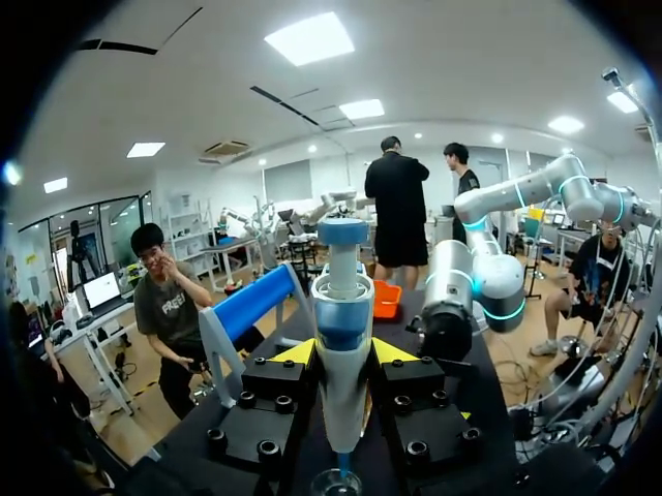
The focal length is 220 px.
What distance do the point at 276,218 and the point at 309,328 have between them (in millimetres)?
3259

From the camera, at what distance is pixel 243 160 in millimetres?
4251

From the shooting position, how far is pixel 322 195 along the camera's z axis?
185.4cm

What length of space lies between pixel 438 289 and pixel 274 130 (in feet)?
12.716

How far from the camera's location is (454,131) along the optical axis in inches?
133.33

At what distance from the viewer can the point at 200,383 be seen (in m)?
1.307

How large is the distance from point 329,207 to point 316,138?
272.5cm

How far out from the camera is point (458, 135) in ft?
11.850

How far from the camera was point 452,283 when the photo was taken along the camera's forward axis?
350 millimetres

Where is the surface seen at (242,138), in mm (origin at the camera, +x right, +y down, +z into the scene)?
(-1788, -2163, 3238)

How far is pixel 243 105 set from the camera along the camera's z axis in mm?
2073

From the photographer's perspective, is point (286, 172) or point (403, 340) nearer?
point (403, 340)

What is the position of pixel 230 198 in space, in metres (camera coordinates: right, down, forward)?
(-2.947, -1.585, 5.117)

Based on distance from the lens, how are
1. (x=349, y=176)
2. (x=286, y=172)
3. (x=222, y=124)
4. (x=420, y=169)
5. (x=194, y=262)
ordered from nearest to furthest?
1. (x=420, y=169)
2. (x=222, y=124)
3. (x=194, y=262)
4. (x=349, y=176)
5. (x=286, y=172)

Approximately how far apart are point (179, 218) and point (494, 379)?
206.01 inches

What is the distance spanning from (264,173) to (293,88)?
4.576 metres

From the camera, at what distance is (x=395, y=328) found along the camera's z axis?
0.683 m

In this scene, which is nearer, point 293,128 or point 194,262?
point 293,128

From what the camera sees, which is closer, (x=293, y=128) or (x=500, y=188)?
(x=500, y=188)

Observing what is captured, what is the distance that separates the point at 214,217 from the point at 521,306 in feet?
18.587

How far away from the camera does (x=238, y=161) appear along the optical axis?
4.167 m

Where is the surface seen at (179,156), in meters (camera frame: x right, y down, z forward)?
(-3.113, -1.966, 3.012)

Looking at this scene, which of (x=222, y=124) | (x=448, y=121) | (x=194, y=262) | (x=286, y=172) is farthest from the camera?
(x=286, y=172)
